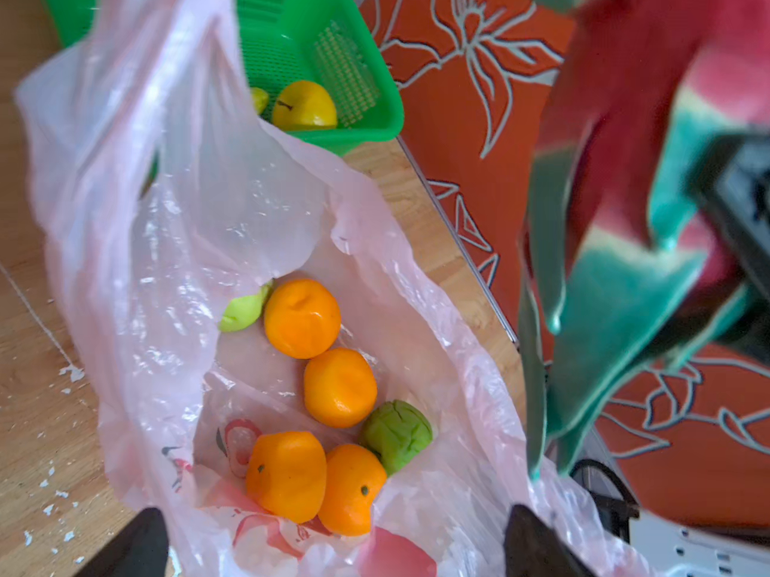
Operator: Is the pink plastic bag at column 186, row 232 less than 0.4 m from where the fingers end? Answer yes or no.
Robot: Yes.
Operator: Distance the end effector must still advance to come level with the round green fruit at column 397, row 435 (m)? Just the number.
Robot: 0.235
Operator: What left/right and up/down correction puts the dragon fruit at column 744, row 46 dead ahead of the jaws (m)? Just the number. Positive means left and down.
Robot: -0.105, -0.096
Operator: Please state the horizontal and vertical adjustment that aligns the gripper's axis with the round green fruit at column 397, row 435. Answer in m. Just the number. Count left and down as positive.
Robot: -0.068, 0.202
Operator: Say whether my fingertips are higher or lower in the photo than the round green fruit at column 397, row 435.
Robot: Lower.
